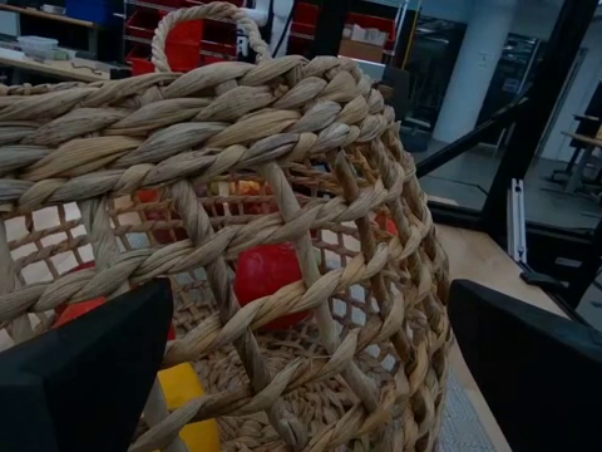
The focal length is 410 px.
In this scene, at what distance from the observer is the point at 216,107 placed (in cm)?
11.3

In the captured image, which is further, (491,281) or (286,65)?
(491,281)

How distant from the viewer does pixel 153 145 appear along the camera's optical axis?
0.11 m

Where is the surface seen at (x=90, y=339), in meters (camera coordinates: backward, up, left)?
(-0.067, -0.019, 0.036)

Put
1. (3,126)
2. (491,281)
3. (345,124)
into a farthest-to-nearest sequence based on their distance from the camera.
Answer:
1. (491,281)
2. (345,124)
3. (3,126)

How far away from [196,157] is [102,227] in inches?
1.19

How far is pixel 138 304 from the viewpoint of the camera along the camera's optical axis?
0.08 m

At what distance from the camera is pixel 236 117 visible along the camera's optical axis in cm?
11.5

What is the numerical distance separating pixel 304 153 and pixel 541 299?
57.0 cm

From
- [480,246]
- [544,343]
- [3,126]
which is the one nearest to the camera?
[544,343]

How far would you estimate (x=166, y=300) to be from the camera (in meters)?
0.10

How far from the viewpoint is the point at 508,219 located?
0.69 meters

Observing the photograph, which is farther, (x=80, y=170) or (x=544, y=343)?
(x=80, y=170)

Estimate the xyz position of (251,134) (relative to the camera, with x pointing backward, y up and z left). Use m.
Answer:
(-0.113, 0.025, 0.014)

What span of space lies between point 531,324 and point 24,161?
0.403 feet

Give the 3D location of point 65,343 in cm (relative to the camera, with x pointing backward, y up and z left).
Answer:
(-6.5, -2.0, 3.9)

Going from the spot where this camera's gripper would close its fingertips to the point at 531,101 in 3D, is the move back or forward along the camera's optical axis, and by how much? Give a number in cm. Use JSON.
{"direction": "forward", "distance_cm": 54.2}

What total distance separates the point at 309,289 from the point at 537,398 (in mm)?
55

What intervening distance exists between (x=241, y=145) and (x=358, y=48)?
3722mm

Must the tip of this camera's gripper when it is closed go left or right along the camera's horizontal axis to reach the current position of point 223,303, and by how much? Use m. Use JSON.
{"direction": "left", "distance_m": 0.024}

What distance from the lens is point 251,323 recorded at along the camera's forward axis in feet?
0.33

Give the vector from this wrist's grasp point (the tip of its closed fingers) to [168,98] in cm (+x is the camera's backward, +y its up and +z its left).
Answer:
(-0.3, 5.6, 4.2)

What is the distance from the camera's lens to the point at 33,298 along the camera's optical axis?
0.09 m

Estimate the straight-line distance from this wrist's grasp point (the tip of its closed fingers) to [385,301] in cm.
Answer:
2.5

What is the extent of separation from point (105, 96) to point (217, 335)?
72 mm

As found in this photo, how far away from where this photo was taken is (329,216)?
11.5 centimetres

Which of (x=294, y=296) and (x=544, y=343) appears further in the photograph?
(x=294, y=296)
